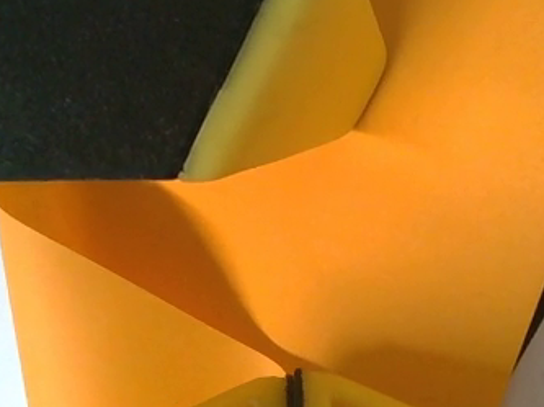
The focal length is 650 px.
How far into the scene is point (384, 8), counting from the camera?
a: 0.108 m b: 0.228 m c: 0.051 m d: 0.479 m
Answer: a
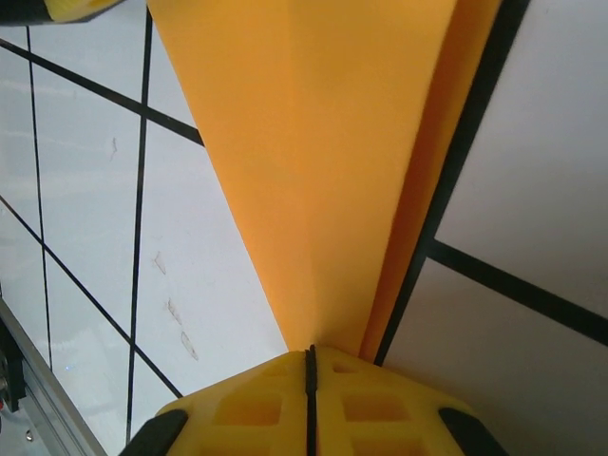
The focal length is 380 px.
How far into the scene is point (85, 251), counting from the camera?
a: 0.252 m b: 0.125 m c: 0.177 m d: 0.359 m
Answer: c
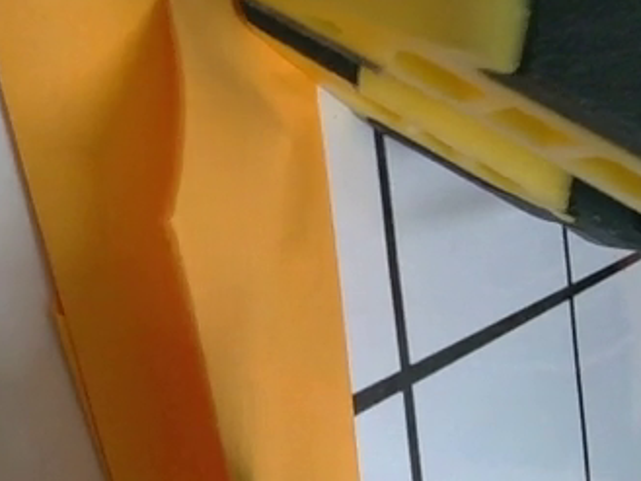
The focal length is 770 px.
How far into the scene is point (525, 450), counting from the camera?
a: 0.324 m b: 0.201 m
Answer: b
